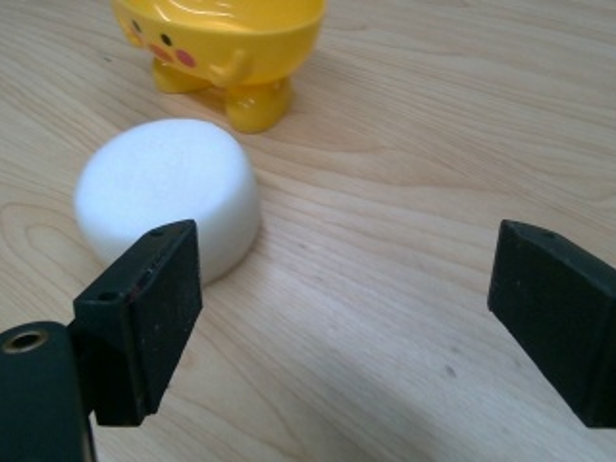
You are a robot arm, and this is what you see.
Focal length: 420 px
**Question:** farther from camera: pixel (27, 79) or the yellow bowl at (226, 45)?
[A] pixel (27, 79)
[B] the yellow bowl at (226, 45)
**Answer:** [A]

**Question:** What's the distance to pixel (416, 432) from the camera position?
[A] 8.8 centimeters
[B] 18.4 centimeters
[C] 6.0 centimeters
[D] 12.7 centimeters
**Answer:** [D]

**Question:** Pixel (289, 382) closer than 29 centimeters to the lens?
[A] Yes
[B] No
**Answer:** [A]

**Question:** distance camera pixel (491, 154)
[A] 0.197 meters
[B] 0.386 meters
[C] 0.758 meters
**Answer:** [A]

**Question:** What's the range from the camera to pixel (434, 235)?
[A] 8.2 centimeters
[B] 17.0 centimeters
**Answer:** [B]

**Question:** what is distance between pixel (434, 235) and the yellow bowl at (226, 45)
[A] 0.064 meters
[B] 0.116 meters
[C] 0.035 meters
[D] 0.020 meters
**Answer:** [B]

